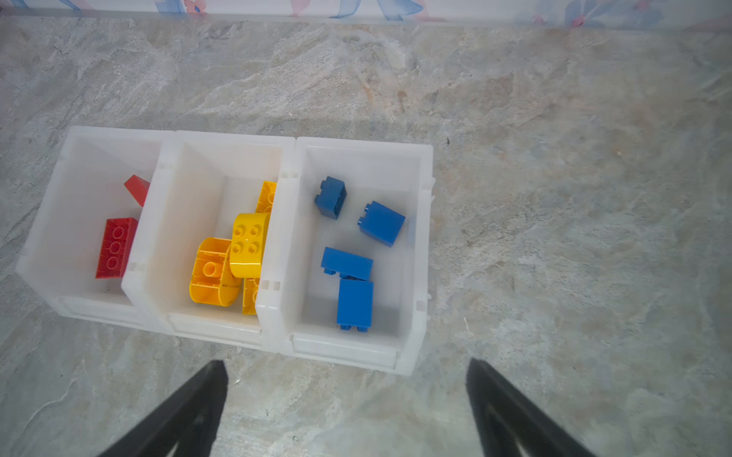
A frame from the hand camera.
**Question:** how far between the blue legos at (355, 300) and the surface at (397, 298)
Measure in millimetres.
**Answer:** 54 millimetres

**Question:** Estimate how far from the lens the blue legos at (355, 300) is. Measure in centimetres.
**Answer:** 23.7 centimetres

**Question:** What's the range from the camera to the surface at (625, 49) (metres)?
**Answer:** 0.301 metres

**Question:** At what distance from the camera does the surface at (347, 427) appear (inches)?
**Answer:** 9.6 inches

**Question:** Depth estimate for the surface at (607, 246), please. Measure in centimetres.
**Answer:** 25.5 centimetres

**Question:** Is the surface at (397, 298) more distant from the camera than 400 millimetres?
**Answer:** nope

